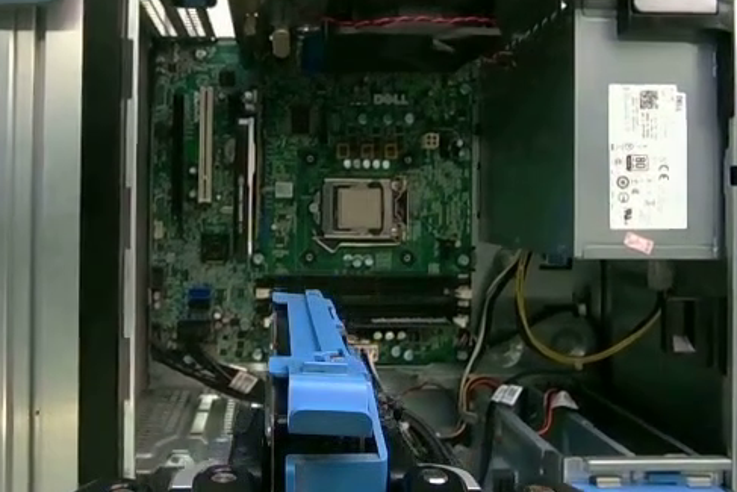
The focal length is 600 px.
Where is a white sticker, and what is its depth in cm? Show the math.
Location: (646, 112)
Endpoints: (647, 85), (647, 229)
Apparent size = 229 - 85 = 144 px
Real size ~ 7.7 cm
Depth = focal length * real size / apparent size = 600 * 7.7 / 144 = 32.1 cm
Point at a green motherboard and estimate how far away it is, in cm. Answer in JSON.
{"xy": [297, 177], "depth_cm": 45.6}
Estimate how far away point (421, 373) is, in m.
0.461
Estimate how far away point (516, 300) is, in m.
0.436
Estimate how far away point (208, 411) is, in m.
0.404
